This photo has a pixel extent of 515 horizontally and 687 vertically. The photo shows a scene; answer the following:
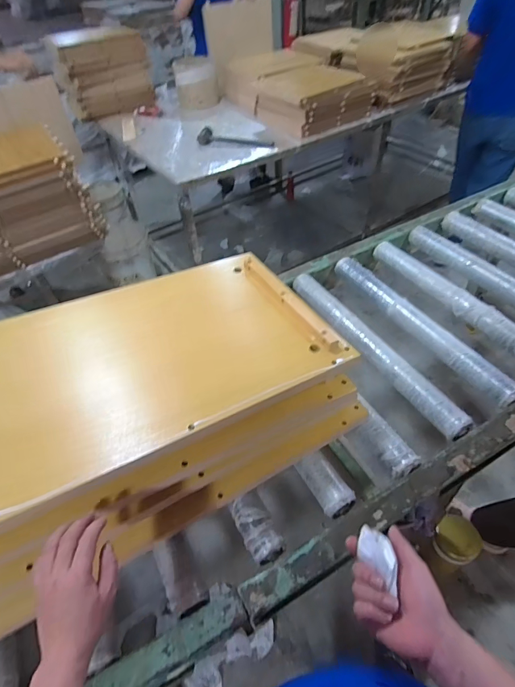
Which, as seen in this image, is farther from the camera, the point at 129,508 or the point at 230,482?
the point at 230,482

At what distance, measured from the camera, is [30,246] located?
4.137ft

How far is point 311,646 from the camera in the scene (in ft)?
3.628

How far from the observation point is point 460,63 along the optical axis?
5.725 feet

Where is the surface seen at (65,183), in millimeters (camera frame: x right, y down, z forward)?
(-598, -499, 1184)

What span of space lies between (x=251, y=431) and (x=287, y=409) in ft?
0.253

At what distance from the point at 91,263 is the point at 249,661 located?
212.6 centimetres

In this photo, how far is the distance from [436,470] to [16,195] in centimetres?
133.6

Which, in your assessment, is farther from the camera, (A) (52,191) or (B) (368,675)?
(A) (52,191)

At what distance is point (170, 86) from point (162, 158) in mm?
903

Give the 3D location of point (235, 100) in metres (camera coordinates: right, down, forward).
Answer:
(-0.116, -1.255, 1.962)

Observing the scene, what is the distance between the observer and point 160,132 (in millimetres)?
1737

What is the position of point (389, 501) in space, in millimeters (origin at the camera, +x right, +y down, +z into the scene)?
(234, 280, 675)

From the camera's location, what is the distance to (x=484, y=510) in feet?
4.037

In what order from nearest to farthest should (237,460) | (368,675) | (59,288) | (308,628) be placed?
(368,675) → (237,460) → (308,628) → (59,288)

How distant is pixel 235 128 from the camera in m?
1.655

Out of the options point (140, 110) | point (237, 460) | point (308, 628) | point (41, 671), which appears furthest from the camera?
point (140, 110)

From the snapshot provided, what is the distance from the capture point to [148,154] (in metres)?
1.575

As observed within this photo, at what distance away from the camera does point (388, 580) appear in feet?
1.376

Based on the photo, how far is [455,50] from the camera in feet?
5.519

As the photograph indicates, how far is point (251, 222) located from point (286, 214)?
0.874 feet

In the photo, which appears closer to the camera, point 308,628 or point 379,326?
point 308,628

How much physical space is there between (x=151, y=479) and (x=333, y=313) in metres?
0.615
